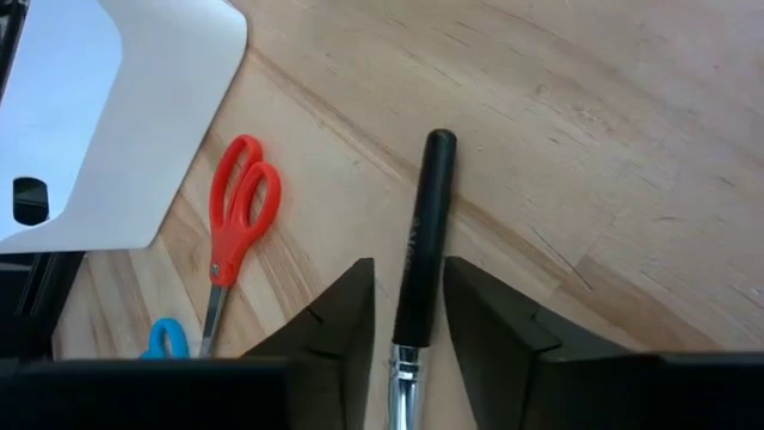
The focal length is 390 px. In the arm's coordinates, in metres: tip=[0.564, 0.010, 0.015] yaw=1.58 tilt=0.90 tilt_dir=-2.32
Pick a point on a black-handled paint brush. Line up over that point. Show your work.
Black-handled paint brush: at (420, 246)
Spot straight below the gripper: (436, 278)
Gap right in the picture ≈ -0.004 m
Gap up in the picture ≈ 0.010 m
Picture right, in the arm's axes = (cos(yaw), sin(yaw)) = (cos(1.58), sin(1.58)) = (-0.009, 1.000)
Picture up, in the arm's axes = (-sin(yaw), cos(yaw)) = (-1.000, -0.009)
Move = gap right · picture right + gap up · picture up = -0.004 · (-0.009, 1.000) + 0.010 · (-1.000, -0.009) = (-0.010, -0.004) m
Target = tip + move = (0.564, 0.010) + (-0.010, -0.004) = (0.554, 0.006) m
Length of the move = √((-0.010)² + (-0.004)²) = 0.011 m
Lined up already (within 0.02 m)? 0.011 < 0.02, so yes
